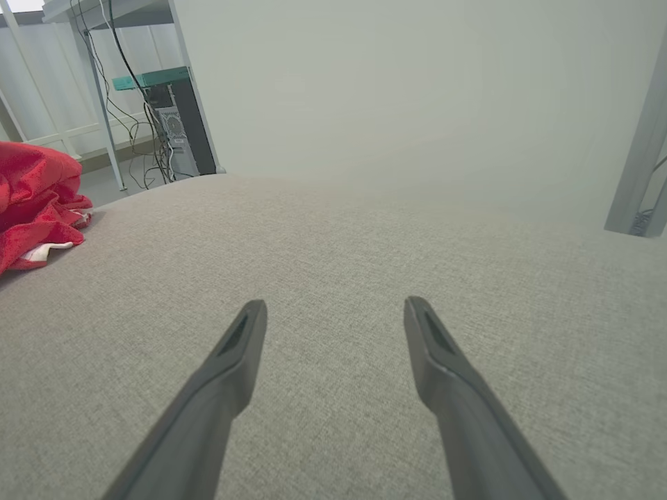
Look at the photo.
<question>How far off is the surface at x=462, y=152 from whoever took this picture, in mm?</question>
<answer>Approximately 577 millimeters.</answer>
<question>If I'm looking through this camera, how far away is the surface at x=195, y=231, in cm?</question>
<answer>Approximately 31.3 centimeters.</answer>
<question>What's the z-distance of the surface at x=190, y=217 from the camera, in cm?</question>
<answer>Approximately 35.0 centimeters.</answer>
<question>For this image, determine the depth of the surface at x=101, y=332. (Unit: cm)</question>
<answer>Approximately 19.9 centimeters.</answer>
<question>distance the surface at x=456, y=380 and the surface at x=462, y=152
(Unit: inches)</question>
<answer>Approximately 22.4 inches.</answer>
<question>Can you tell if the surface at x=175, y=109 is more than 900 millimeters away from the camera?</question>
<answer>Yep.</answer>
